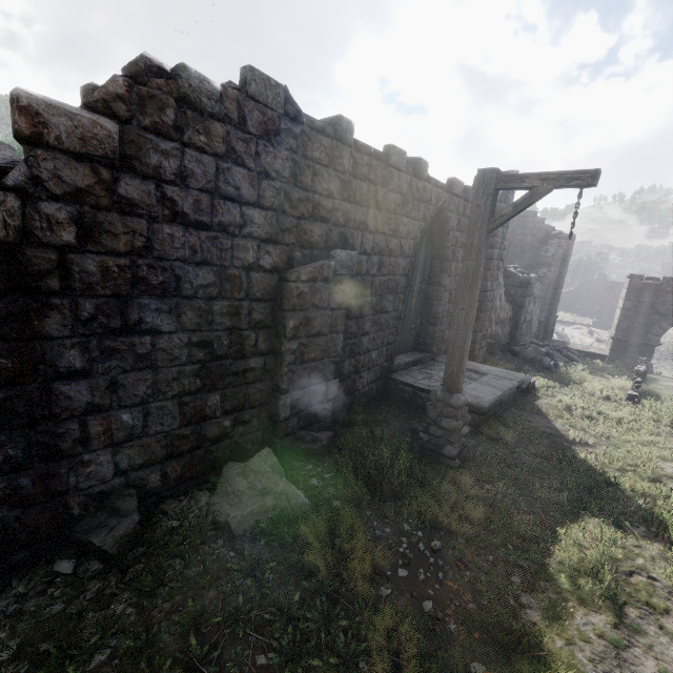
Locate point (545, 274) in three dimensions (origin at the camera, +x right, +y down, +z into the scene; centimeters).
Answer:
(1266, -373, 2041)

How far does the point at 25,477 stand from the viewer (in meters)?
3.21

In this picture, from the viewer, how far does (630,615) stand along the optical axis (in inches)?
129

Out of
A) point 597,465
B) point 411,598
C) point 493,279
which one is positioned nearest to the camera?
point 411,598

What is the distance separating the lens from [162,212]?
3.62 m

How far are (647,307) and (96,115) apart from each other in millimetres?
25620

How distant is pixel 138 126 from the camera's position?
130 inches

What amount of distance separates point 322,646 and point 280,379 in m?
3.18

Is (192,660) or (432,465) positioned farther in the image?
(432,465)

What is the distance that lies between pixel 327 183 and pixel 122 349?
3726 mm

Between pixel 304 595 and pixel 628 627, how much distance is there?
3071mm

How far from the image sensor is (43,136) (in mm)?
2795

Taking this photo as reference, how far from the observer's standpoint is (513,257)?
968 inches

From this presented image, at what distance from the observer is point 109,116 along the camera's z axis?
3.14m

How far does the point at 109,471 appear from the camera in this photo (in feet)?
12.4

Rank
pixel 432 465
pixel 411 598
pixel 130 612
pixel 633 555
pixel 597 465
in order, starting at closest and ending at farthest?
1. pixel 130 612
2. pixel 411 598
3. pixel 633 555
4. pixel 432 465
5. pixel 597 465

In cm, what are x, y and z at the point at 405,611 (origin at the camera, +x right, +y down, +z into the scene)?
(65, 261, 319)

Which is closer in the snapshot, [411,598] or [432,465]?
[411,598]

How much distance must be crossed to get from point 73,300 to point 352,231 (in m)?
4.22

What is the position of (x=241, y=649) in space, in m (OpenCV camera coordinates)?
(-0.80, 2.63, 2.83)

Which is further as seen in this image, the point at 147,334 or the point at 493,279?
the point at 493,279

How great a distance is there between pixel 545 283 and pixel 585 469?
58.0 feet

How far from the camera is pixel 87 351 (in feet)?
11.1
